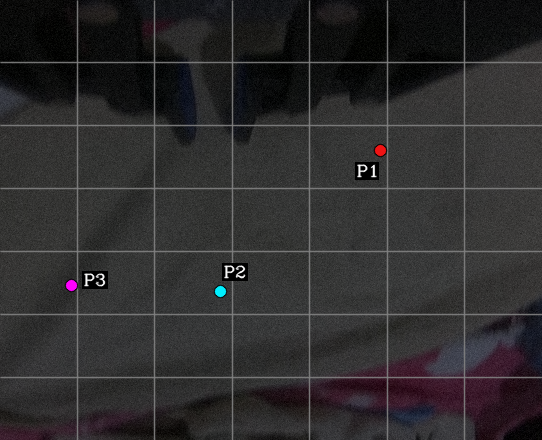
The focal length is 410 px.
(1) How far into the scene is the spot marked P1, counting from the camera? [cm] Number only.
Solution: 16.6
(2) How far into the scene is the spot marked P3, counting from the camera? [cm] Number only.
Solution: 15.9
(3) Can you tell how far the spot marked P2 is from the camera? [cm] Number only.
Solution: 17.7
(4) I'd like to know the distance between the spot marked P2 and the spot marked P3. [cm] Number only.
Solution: 6.6
